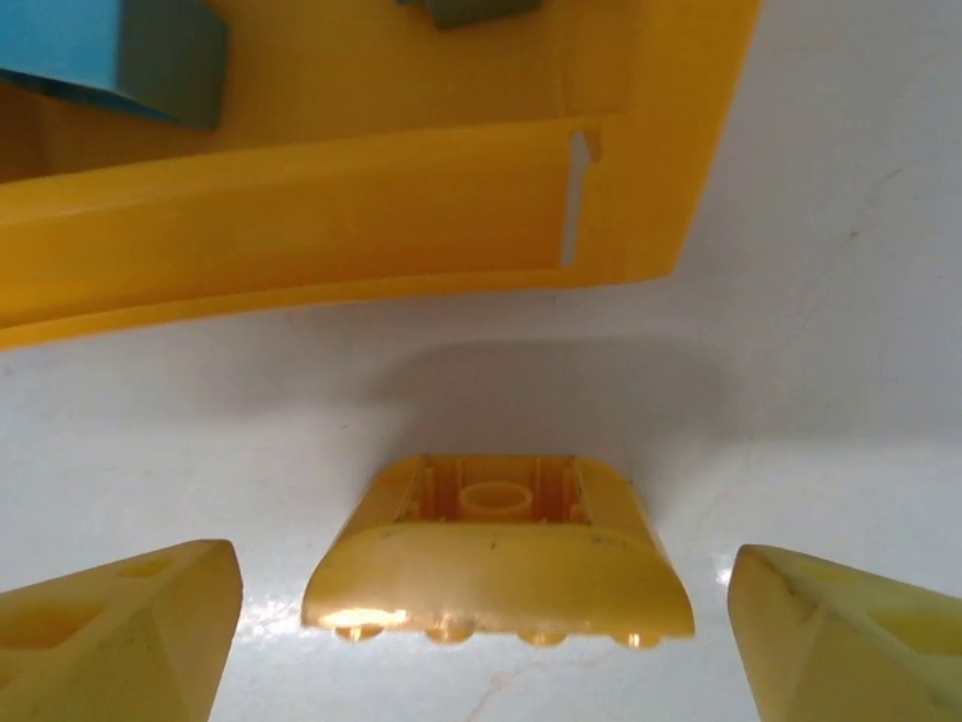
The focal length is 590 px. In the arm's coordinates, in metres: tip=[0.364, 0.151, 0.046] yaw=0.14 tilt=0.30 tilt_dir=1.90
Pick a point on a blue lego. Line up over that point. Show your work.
Blue lego: pixel (121, 53)
Going straight down, the gripper lands at: (486, 572)
Gap right in the image ≈ -0.050 m
Gap up in the image ≈ 0.077 m
Image right, in the arm's axes = (cos(yaw), sin(yaw)) = (cos(0.14), sin(0.14)) = (0.990, 0.140)
Image up, in the arm's axes = (-sin(yaw), cos(yaw)) = (-0.140, 0.990)
Move = gap right × image right + gap up × image up = -0.050 × (0.990, 0.140) + 0.077 × (-0.140, 0.990) = (-0.060, 0.069) m
Goal = tip + move = (0.364, 0.151) + (-0.060, 0.069) = (0.304, 0.220) m
Distance to move = √((-0.060)² + 0.069²) = 0.091 m
Lined up to begin with (within 0.02 m)? 0.091 ≥ 0.02, so no
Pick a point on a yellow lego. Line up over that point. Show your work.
Yellow lego: pixel (496, 564)
Going straight down, the gripper lands at: (486, 572)
Gap right in the image ≈ 0.001 m
Gap up in the image ≈ 0.003 m
Image right, in the arm's axes = (cos(yaw), sin(yaw)) = (cos(0.14), sin(0.14)) = (0.990, 0.140)
Image up, in the arm's axes = (-sin(yaw), cos(yaw)) = (-0.140, 0.990)
Move = gap right × image right + gap up × image up = 0.001 × (0.990, 0.140) + 0.003 × (-0.140, 0.990) = (0.001, 0.003) m
Goal = tip + move = (0.364, 0.151) + (0.001, 0.003) = (0.365, 0.154) m
Distance to move = √(0.001² + 0.003²) = 0.003 m
Lined up to begin with (within 0.02 m)? 0.003 < 0.02, so yes
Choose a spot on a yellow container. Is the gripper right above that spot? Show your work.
Yellow container: pixel (376, 196)
Going straight down, the gripper lands at: (486, 572)
Gap right in the image ≈ -0.013 m
Gap up in the image ≈ 0.056 m
Image right, in the arm's axes = (cos(yaw), sin(yaw)) = (cos(0.14), sin(0.14)) = (0.990, 0.140)
Image up, in the arm's axes = (-sin(yaw), cos(yaw)) = (-0.140, 0.990)
Move = gap right × image right + gap up × image up = -0.013 × (0.990, 0.140) + 0.056 × (-0.140, 0.990) = (-0.021, 0.054) m
Goal = tip + move = (0.364, 0.151) + (-0.021, 0.054) = (0.343, 0.205) m
Distance to move = √((-0.021)² + 0.054²) = 0.058 m
Lined up (within 0.02 m)? 0.058 ≥ 0.02, so no
